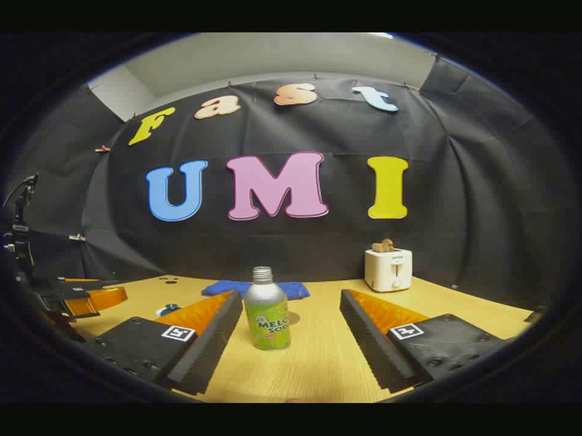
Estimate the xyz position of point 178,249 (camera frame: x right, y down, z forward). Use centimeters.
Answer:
(-48.8, 14.3, 75.7)

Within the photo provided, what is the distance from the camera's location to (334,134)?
2.452ft

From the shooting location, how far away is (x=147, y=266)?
2.487 feet

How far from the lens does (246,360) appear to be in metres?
0.216

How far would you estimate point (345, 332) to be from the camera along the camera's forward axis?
1.021ft

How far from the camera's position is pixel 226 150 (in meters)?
0.772

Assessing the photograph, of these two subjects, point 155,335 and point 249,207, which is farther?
point 249,207

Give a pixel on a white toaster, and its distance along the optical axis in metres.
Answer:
(388, 268), 0.526 metres

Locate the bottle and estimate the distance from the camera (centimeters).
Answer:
(266,310), 23.7 centimeters

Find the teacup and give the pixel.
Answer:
(168, 310)

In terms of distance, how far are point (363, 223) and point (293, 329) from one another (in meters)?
0.518

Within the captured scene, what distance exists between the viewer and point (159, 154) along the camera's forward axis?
0.783 metres

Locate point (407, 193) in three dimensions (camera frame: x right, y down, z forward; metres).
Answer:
(0.471, -0.125, 0.709)

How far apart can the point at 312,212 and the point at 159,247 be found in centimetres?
70.5

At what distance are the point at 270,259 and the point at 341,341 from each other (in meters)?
0.498

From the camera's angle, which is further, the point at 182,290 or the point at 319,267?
the point at 319,267

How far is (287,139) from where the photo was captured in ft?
2.486

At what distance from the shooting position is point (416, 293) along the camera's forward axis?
478 millimetres

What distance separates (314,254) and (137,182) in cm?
92.2

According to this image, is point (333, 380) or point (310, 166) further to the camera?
point (310, 166)
